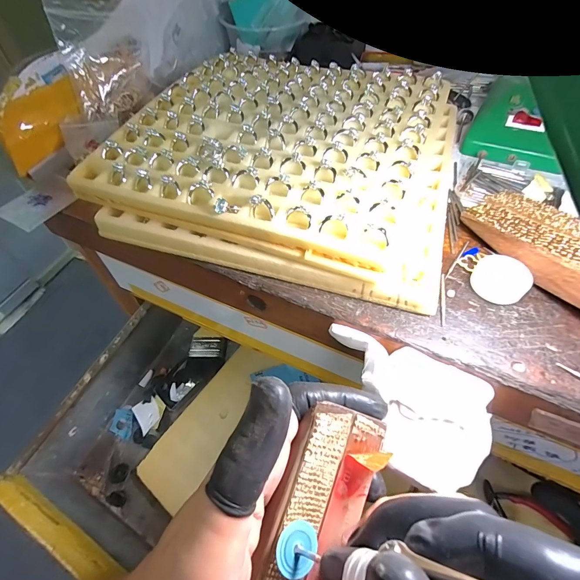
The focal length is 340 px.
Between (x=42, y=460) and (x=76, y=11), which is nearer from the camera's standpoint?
(x=76, y=11)

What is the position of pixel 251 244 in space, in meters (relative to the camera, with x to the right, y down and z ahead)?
(-0.026, -0.031, 0.231)

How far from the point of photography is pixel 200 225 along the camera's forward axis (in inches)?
9.41

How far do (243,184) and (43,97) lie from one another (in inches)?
7.98

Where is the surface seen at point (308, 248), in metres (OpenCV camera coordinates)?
(0.012, -0.026, 0.215)

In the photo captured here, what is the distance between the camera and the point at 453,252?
246 millimetres

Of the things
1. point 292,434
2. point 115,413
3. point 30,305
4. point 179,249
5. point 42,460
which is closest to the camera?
point 292,434

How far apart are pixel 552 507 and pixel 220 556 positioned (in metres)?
0.346

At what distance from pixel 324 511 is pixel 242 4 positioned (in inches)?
19.74

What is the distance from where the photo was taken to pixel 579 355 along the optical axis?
0.639 ft

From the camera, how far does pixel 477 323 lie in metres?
0.210

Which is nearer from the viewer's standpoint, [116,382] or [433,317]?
[433,317]

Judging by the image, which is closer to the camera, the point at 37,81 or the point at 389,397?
the point at 389,397

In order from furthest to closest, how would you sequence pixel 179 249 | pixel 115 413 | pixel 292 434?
pixel 115 413 > pixel 179 249 > pixel 292 434

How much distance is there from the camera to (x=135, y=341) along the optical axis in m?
0.439

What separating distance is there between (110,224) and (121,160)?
0.056 metres

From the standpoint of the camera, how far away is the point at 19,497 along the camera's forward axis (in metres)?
0.332

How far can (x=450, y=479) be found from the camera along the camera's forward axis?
18.0cm

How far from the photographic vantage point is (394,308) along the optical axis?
219mm

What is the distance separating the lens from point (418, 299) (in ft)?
0.700

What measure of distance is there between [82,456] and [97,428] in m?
0.036

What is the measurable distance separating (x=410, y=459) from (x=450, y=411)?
0.118ft

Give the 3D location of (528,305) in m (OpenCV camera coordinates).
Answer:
(0.154, 0.010, 0.216)
